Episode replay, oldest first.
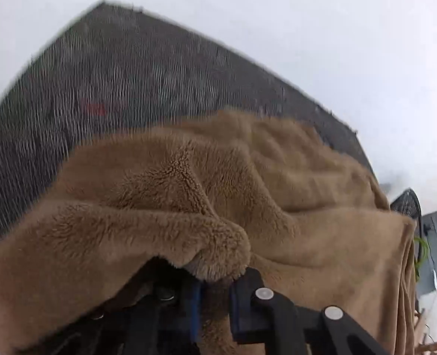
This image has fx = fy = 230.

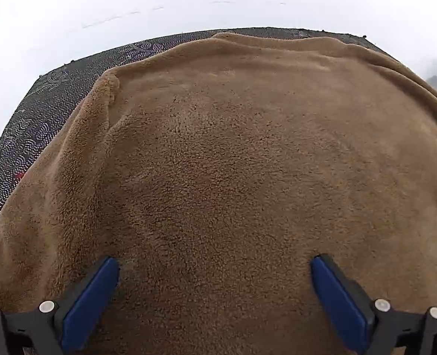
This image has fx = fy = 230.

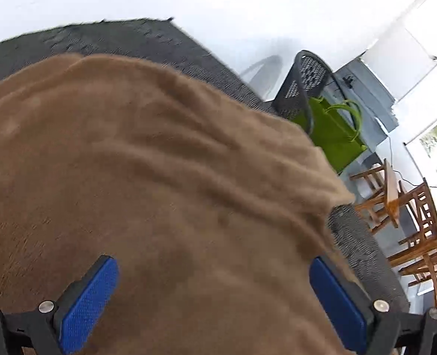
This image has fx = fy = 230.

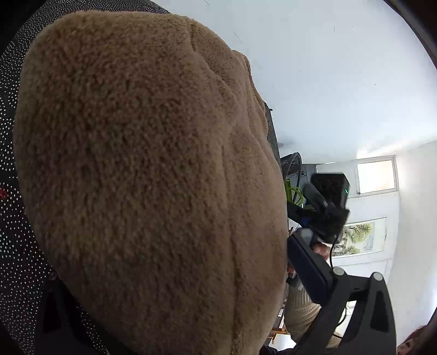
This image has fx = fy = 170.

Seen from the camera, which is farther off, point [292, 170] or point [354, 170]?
point [354, 170]

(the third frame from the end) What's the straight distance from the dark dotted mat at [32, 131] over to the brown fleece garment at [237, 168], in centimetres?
21.9

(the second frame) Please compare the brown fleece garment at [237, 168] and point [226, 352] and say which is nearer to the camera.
point [226, 352]

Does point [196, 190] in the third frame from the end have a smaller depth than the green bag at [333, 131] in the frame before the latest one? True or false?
true

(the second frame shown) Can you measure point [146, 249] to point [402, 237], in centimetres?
15.5

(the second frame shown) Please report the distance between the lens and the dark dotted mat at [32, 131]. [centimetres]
18.1

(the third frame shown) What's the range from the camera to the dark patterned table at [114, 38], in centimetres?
28.3

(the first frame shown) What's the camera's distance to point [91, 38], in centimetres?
21.6

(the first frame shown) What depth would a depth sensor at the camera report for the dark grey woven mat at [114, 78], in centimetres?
20.4

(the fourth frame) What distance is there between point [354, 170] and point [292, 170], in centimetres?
182.4

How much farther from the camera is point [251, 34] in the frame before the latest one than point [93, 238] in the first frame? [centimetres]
55.5

